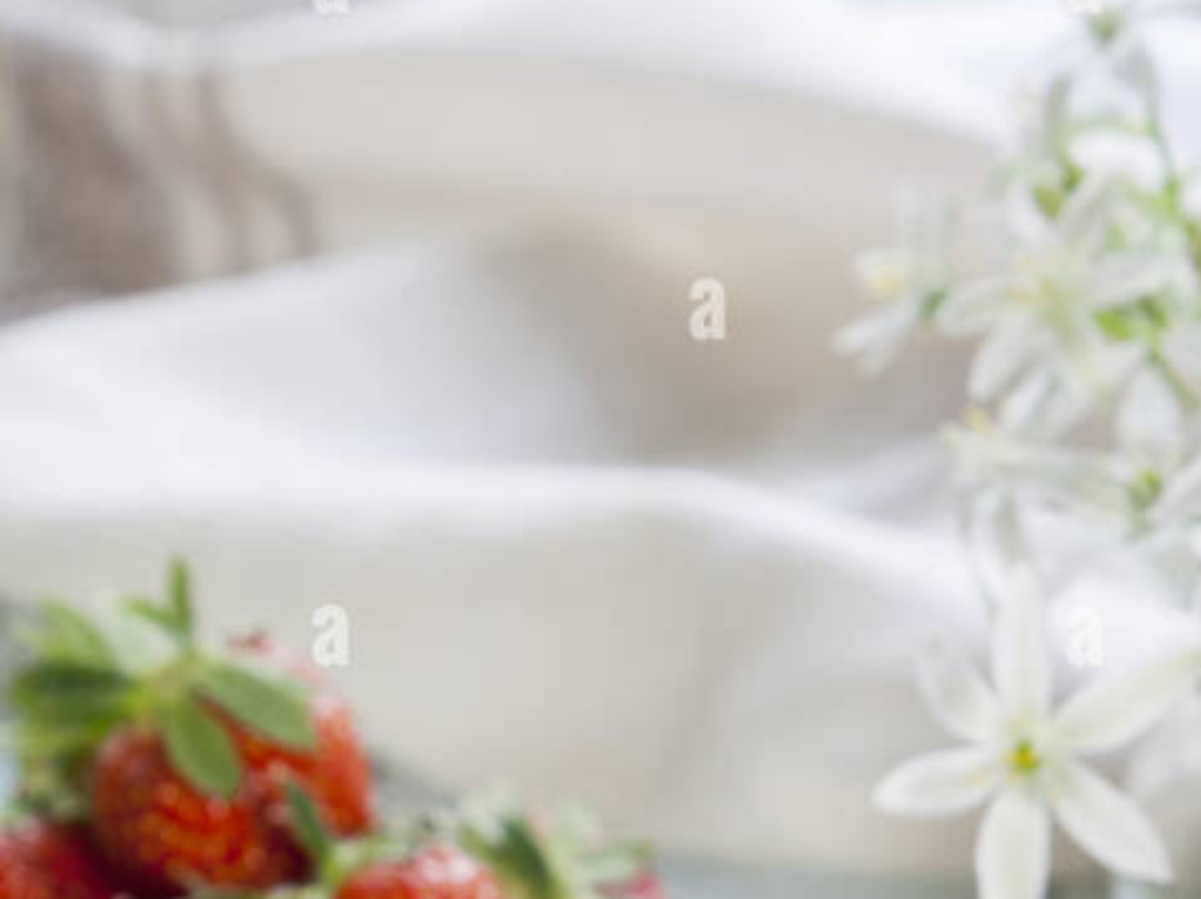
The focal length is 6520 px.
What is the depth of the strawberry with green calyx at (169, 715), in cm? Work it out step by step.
Edge pixels: (33, 620), (302, 866)
Real size ≈ 3.7 cm
Size in pixels = √((302 - 33)² + (866 - 620)²) = 365 px
Distance = focal length · real size / size in pixels = 6520 · 3.7 / 365 = 66.1 cm
